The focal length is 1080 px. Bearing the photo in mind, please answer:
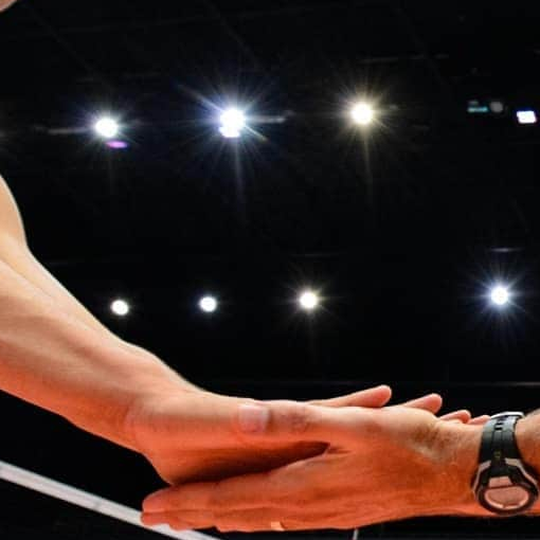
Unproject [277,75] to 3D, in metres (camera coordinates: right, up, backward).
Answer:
(0.10, 2.42, -13.45)

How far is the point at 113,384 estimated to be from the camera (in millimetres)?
1122

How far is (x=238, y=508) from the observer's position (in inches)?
51.9

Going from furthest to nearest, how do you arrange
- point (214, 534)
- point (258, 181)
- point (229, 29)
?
1. point (214, 534)
2. point (258, 181)
3. point (229, 29)

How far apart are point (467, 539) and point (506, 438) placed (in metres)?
25.0

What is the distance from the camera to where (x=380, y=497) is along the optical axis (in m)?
1.52

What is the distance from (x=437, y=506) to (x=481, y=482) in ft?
0.26

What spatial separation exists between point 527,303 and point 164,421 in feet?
63.5

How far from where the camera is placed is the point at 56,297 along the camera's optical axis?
160 cm

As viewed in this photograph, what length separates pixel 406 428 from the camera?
1546mm

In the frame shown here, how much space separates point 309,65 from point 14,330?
40.6 feet

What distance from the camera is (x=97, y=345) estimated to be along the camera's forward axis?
3.74 feet

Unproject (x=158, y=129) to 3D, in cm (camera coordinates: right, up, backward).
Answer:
(-155, 196, -1514)

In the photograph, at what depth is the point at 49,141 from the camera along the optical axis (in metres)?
15.9

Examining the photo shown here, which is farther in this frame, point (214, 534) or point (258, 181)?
point (214, 534)

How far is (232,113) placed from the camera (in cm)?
1441

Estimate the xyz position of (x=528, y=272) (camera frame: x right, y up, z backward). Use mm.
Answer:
(4475, -47, -18501)

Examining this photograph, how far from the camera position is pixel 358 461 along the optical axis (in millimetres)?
1441

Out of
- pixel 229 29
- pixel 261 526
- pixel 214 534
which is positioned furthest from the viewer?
pixel 214 534

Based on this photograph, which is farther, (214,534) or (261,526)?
(214,534)

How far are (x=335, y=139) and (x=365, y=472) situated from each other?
531 inches

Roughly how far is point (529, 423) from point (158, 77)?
499 inches
